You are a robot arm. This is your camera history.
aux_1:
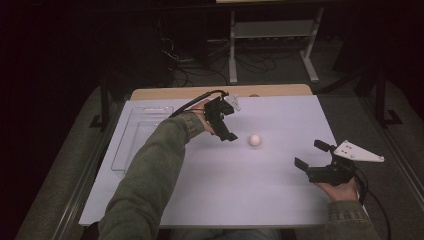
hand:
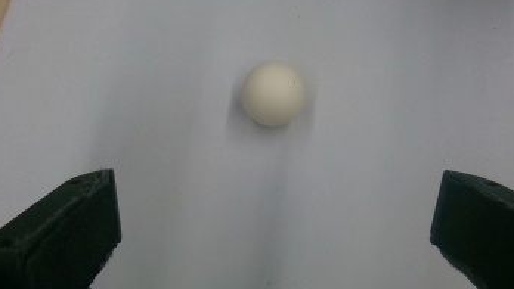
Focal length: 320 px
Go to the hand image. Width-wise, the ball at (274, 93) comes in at 1.6 inches.
